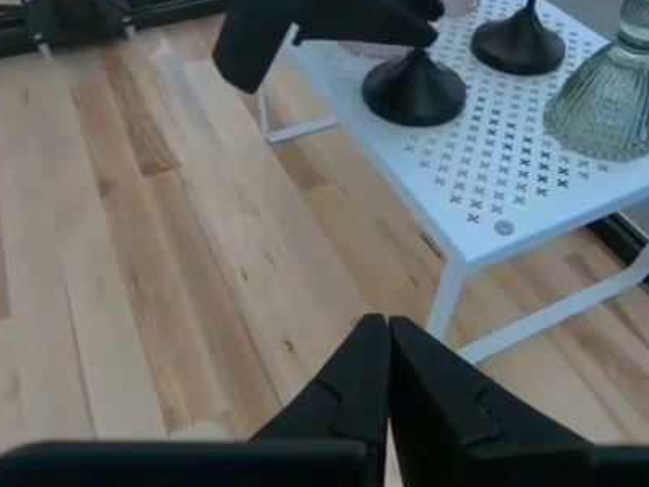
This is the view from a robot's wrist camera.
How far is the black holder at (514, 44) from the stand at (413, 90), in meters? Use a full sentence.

distance from the black holder at (514, 44) to the stand at (413, 90) is roughly 0.104 m

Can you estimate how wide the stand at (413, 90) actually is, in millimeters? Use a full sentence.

To grasp the stand at (413, 90), the gripper must open about 57 mm.

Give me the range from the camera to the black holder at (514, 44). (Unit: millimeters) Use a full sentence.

The black holder at (514, 44) lies at roughly 375 mm from the camera.

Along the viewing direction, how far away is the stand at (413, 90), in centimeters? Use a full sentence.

The range from the camera to the stand at (413, 90) is 33.0 cm.

